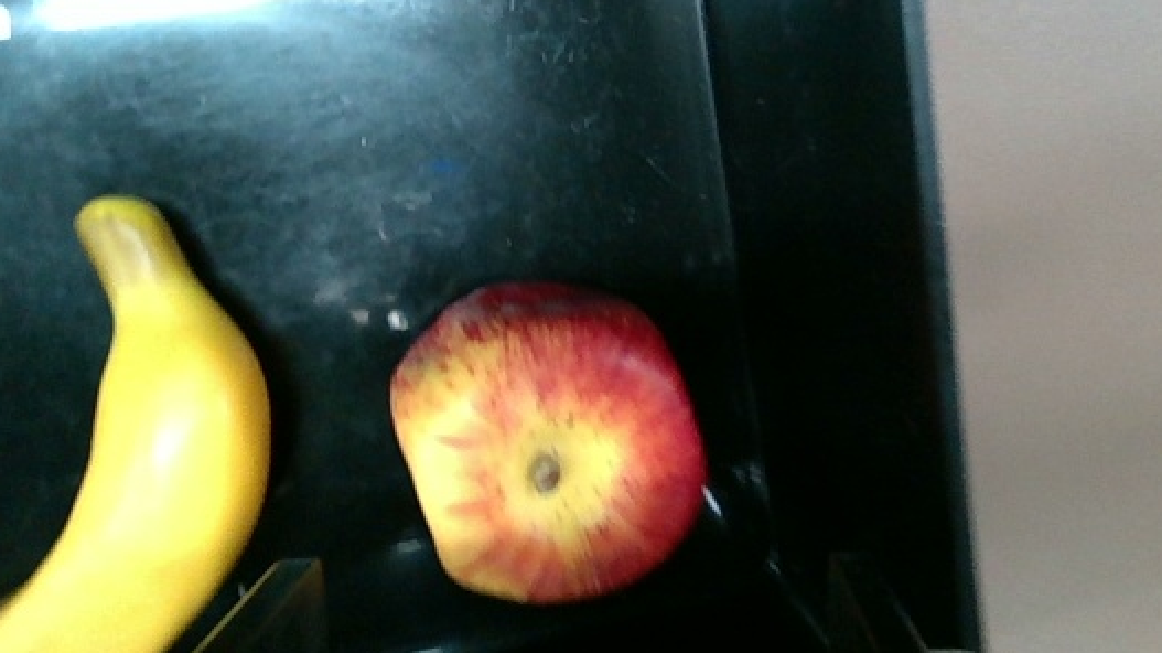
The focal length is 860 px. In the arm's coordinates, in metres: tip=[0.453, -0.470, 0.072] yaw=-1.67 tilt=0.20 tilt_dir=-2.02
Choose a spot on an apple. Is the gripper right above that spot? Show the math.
Apple: at (547, 473)
Going straight down, the gripper lands at: (573, 544)
Gap right in the picture ~ -0.004 m
Gap up in the picture ~ 0.015 m
Picture right, in the arm's axes = (cos(yaw), sin(yaw)) = (cos(-1.67), sin(-1.67)) = (-0.099, -0.995)
Picture up, in the arm's axes = (-sin(yaw), cos(yaw)) = (0.995, -0.099)
Move = gap right * picture right + gap up * picture up = -0.004 * (-0.099, -0.995) + 0.015 * (0.995, -0.099) = (0.015, 0.002) m
New position = tip + move = (0.453, -0.470) + (0.015, 0.002) = (0.468, -0.468) m
Length of the move = sqrt(0.015**2 + 0.002**2) = 0.015 m
Lined up (within 0.02 m)? 0.015 < 0.02, so yes
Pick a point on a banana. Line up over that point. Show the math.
Banana: at (157, 473)
Going straight down, the gripper lands at: (573, 544)
Gap right in the picture ~ -0.089 m
Gap up in the picture ~ 0.012 m
Picture right, in the arm's axes = (cos(yaw), sin(yaw)) = (cos(-1.67), sin(-1.67)) = (-0.099, -0.995)
Picture up, in the arm's axes = (-sin(yaw), cos(yaw)) = (0.995, -0.099)
Move = gap right * picture right + gap up * picture up = -0.089 * (-0.099, -0.995) + 0.012 * (0.995, -0.099) = (0.021, 0.087) m
New position = tip + move = (0.453, -0.470) + (0.021, 0.087) = (0.474, -0.383) m
Length of the move = sqrt(0.021**2 + 0.087**2) = 0.089 m
Lined up before moving (within 0.02 m)? 0.089 >= 0.02, so no
